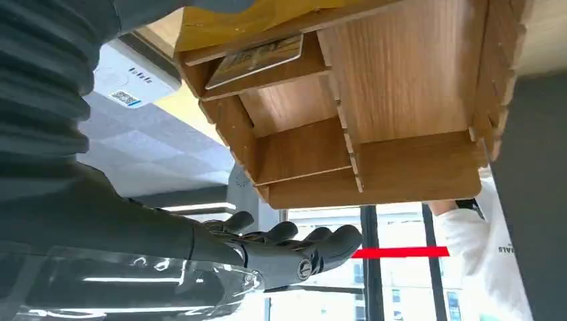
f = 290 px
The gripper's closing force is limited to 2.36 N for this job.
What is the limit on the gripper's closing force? The closing force is limited to 2.36 N.
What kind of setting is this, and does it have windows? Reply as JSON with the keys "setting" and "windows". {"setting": "indoor room", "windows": true}
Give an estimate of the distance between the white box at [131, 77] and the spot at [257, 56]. ~17.3 cm
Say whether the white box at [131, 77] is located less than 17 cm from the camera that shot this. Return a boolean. false
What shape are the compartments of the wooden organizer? The compartments are rectangular.
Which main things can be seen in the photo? There is a black robotic hand, a wooden organizer, a white device with a QR code, a red strip, large windows and part of a person in white.
